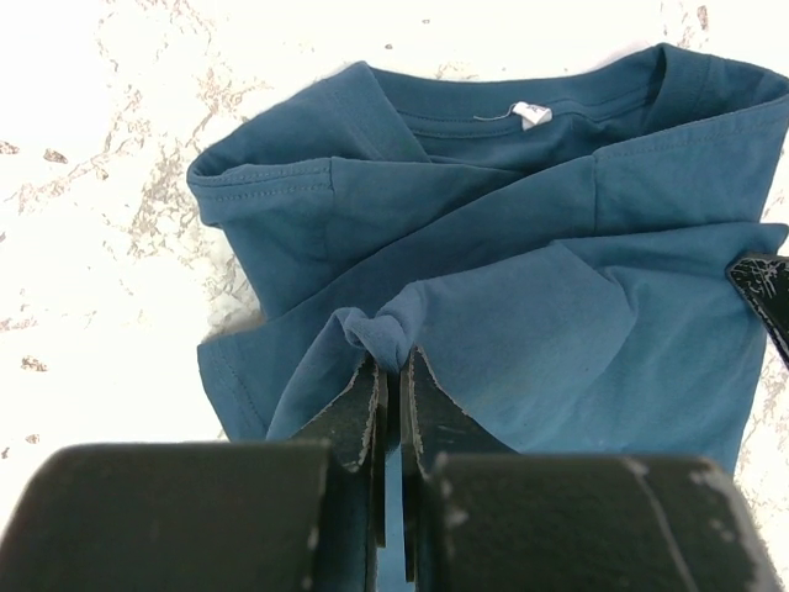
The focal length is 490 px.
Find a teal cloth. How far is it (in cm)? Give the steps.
Position in the image: (551, 258)
Endpoints: (219, 227), (733, 259)
Size in the image = sqrt((733 - 219)^2 + (259 - 227)^2) = 515 px
Real size ≈ 22.5 cm
Distance = focal length * real size / size in the image = 490 * 22.5 / 515 = 21.4 cm
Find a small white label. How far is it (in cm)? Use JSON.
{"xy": [533, 114], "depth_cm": 24.0}
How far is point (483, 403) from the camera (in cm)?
17.5
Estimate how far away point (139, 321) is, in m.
0.218
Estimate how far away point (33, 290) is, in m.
0.206
